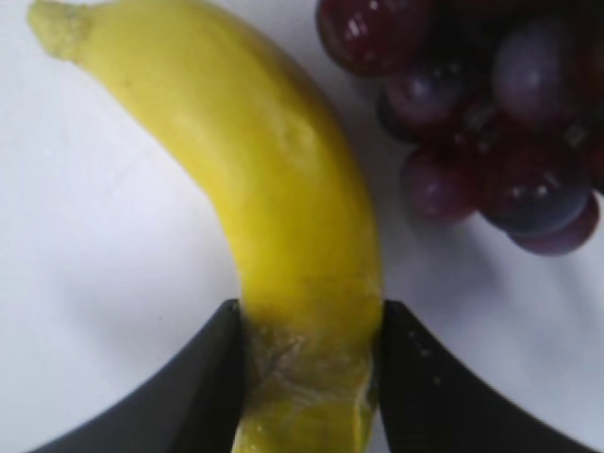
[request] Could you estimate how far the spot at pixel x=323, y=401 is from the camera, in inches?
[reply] 3.9 inches
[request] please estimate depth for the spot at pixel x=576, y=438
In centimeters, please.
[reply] 15.1 centimeters
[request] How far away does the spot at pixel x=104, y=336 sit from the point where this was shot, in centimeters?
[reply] 14.0 centimeters
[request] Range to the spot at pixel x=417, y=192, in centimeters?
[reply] 8.4 centimeters
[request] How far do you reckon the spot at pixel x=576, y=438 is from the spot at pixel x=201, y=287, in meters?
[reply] 0.130 meters
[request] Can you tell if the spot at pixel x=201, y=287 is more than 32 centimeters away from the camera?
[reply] no
